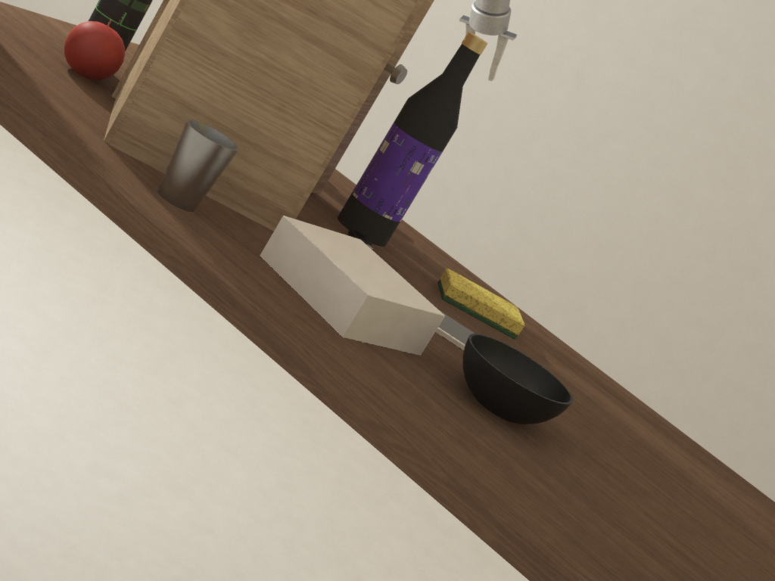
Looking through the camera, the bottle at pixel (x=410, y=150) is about 1.99 meters away.
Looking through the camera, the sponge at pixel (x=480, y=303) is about 1.97 meters away.
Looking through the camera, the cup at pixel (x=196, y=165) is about 1.66 meters away.
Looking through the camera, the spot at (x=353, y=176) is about 5.02 meters away.
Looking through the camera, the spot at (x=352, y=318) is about 1.58 meters away.
